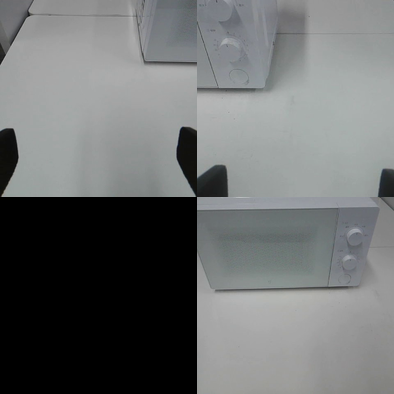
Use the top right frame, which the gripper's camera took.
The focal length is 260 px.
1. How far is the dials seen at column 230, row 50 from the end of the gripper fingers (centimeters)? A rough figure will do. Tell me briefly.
I estimate 37 centimeters.
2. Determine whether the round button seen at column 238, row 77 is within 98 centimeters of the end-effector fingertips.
Yes.
